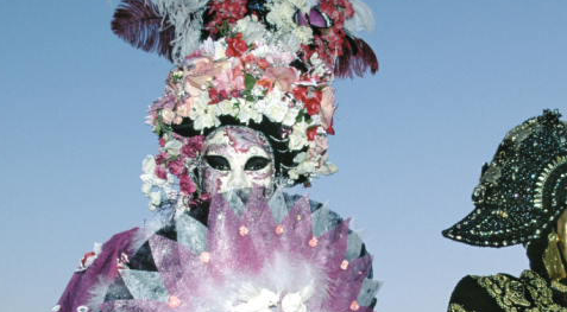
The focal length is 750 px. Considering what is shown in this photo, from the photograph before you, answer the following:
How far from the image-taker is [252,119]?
3.40 m

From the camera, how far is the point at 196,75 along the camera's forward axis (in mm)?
3416

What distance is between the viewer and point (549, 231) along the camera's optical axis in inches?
132

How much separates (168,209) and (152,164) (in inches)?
9.1

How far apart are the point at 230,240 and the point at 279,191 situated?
0.41 meters

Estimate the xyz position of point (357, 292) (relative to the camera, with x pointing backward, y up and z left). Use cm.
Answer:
(-285, -52, -28)

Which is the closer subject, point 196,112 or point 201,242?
point 201,242

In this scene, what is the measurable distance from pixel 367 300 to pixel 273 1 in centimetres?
159

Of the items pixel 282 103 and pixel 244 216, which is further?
pixel 282 103

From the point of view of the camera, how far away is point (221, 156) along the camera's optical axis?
10.7 feet

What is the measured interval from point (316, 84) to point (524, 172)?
106 cm

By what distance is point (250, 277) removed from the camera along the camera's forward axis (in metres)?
2.65

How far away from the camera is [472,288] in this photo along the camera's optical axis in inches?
127

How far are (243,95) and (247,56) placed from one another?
0.62ft

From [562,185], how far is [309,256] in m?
1.36

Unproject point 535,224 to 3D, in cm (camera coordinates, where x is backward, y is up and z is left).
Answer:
(-336, -31, -115)

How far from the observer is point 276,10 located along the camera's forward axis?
3675 millimetres

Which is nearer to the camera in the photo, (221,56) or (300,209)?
(300,209)

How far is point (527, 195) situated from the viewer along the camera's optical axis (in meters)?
3.42

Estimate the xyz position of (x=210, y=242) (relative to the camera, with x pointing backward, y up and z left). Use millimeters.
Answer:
(-2695, -311, 258)

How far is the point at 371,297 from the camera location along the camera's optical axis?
2.90 m
